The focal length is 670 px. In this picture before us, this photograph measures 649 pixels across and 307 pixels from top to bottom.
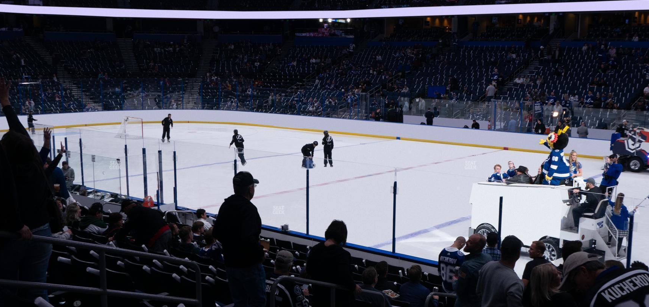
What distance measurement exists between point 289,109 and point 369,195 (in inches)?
776

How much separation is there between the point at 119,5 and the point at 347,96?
1931cm

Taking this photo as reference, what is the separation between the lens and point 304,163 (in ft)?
48.5

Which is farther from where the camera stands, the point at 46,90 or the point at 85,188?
the point at 46,90

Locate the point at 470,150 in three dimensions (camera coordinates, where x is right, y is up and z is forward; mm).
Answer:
(5907, 132, 26557)

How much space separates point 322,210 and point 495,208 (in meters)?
3.70

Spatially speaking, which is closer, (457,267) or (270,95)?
(457,267)

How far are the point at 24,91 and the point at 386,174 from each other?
24.7 m

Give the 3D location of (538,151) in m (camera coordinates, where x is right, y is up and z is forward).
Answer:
(8.35, 0.10, 25.47)

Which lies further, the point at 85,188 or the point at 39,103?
the point at 39,103

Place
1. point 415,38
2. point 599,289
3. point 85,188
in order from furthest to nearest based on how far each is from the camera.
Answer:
point 415,38 → point 85,188 → point 599,289

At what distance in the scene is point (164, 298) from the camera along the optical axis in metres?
4.34

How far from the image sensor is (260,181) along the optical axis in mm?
14308

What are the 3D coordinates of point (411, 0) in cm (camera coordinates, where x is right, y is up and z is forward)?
(525, 920, 4022)

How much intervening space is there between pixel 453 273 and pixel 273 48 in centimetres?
4023

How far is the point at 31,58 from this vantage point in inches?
1605

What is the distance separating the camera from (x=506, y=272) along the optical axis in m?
4.76

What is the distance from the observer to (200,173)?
653 inches

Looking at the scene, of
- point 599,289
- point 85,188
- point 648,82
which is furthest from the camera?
point 648,82

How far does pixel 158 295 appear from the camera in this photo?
4.75 metres

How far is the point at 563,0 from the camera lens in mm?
32670

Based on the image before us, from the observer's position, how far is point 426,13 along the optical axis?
3754 centimetres

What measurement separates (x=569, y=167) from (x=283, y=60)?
107 feet
